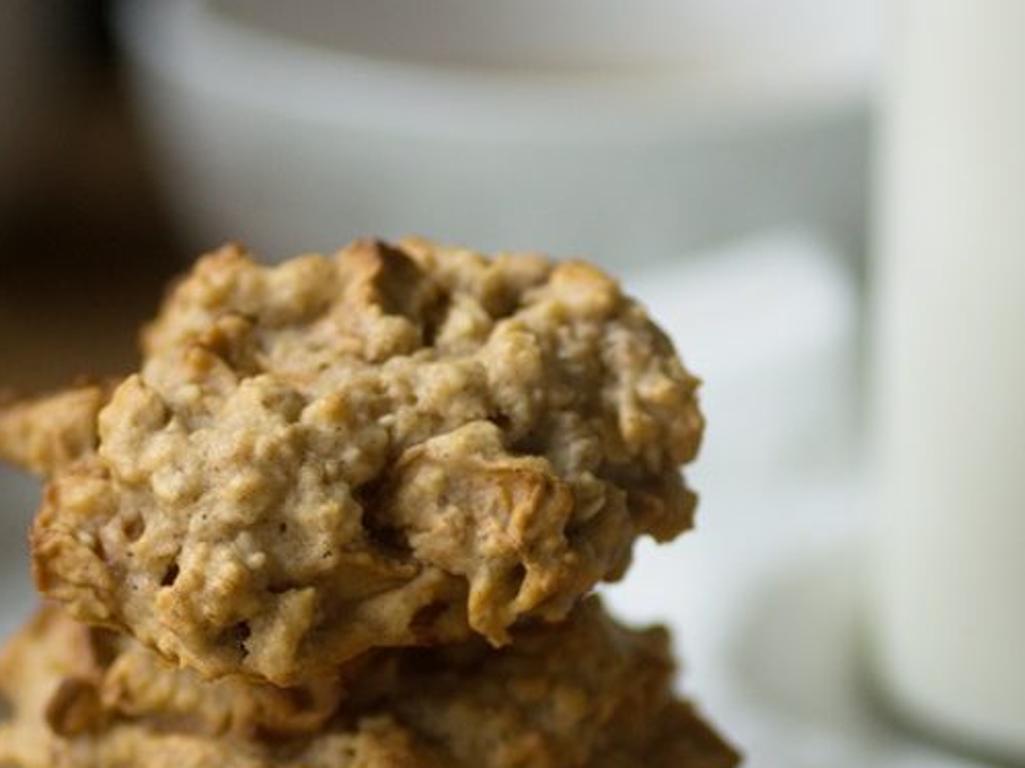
Operator: Please report the distance between the lens and the oatmeal cookie near [358, 748]. No need to be exact. Say it as you would aloud.
Robot: Three hundred eighty-three millimetres.
Operator: In the real world, how long is the top cookie near [358, 456]? No need to be exact. Say it as you would aloud.
Robot: Sixty-two millimetres.
